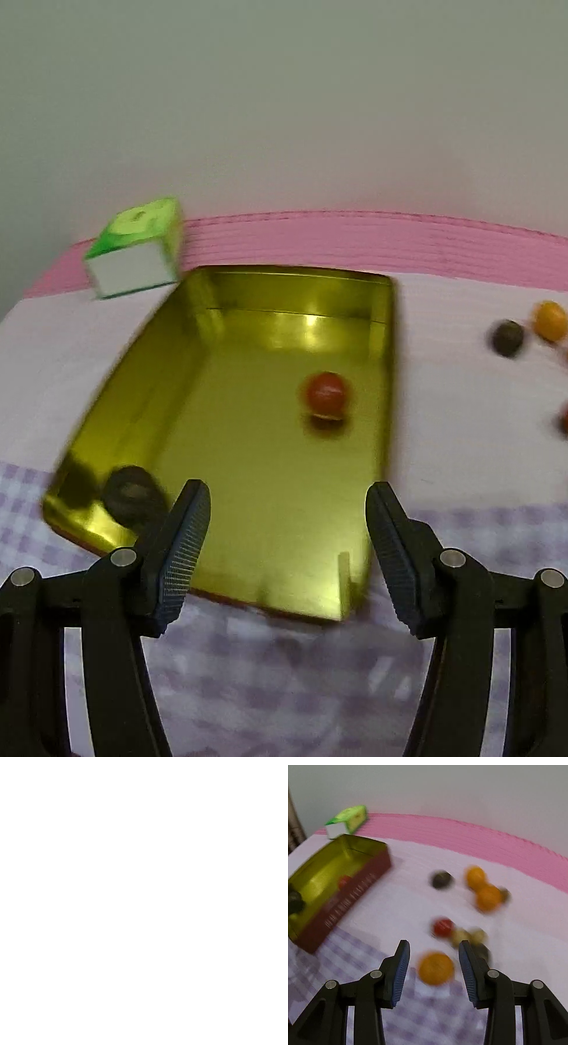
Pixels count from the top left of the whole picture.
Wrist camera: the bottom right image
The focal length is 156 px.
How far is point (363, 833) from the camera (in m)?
0.401
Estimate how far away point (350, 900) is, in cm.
22.5
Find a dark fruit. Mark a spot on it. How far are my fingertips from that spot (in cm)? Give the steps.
Where the fingertips would meet: at (435, 947), depth: about 12.9 cm
Dark fruit: at (441, 879), depth: about 24.8 cm
Forward = object depth - fingertip depth = 24.8 - 12.9 = 11.9 cm
Right of the fingertips: about 1.1 cm
Down from the fingertips: about -7.6 cm
Total distance = sqrt(forward^2 + right^2 + down^2) = sqrt(11.9^2 + 1.1^2 + (-7.6)^2) = 14.2 cm
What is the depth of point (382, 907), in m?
0.240
